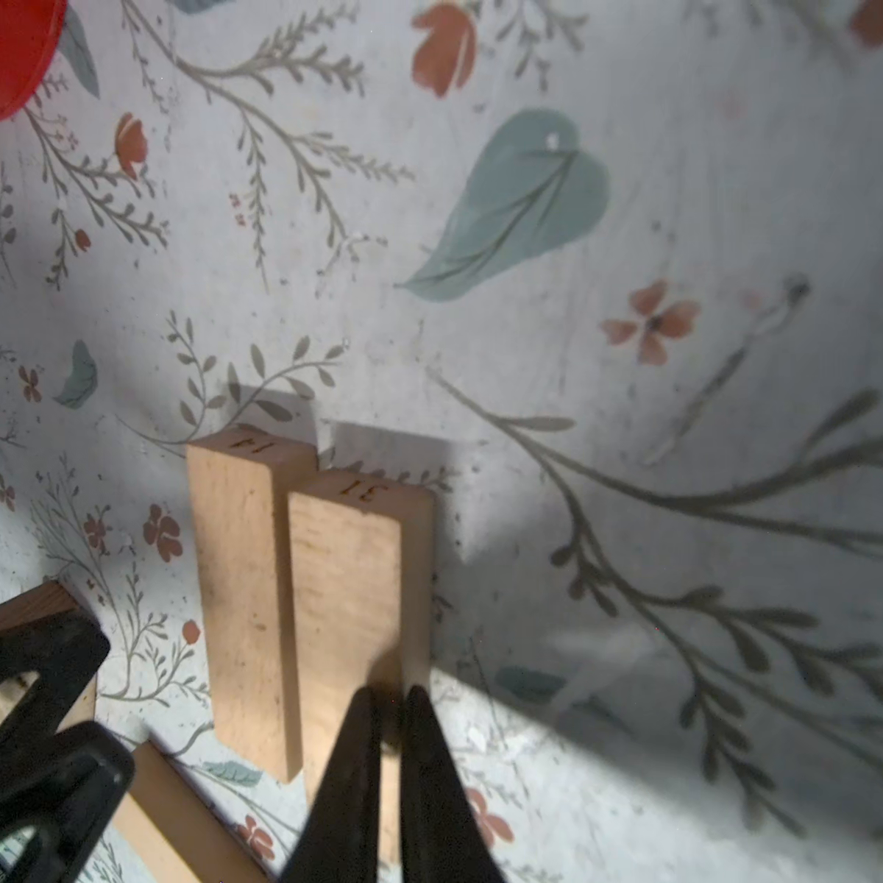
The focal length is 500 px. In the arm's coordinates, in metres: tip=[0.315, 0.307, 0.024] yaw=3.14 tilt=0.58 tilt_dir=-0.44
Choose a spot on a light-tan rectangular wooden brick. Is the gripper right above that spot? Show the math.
Light-tan rectangular wooden brick: pixel (249, 467)
Going straight down, the gripper lands at: (387, 713)
Error right in the image ≈ -0.029 m
Error up in the image ≈ 0.042 m
Image right, in the arm's axes = (cos(yaw), sin(yaw)) = (cos(3.14), sin(3.14)) = (-1.000, 0.002)
Image up, in the arm's axes = (-sin(yaw), cos(yaw)) = (-0.002, -1.000)
Move = error right × image right + error up × image up = -0.029 × (-1.000, 0.002) + 0.042 × (-0.002, -1.000) = (0.029, -0.042) m
New position = tip + move = (0.315, 0.307) + (0.029, -0.042) = (0.344, 0.265) m
Length of the move = √(0.029² + (-0.042)²) = 0.051 m
Lined up (within 0.02 m)? 0.051 ≥ 0.02, so no
